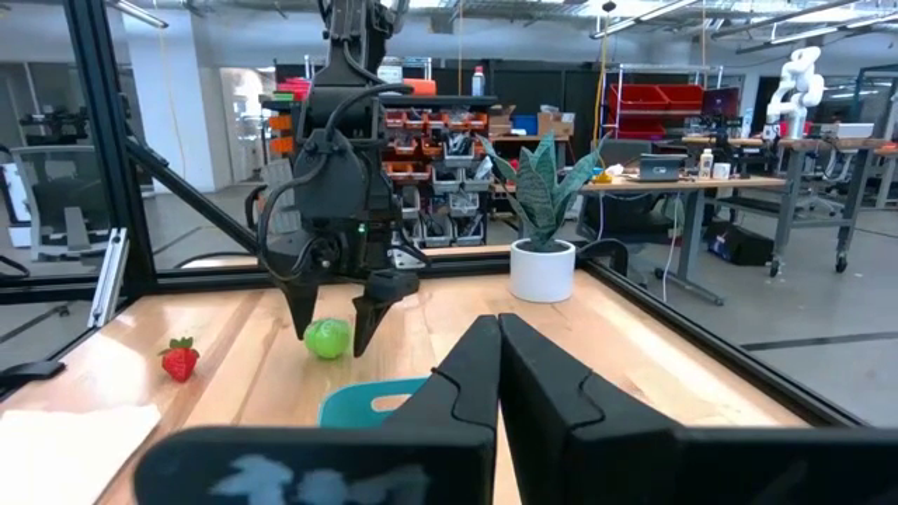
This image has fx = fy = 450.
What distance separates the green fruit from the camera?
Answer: 0.493 meters
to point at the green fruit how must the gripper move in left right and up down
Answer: left by 0.148 meters, down by 0.200 meters
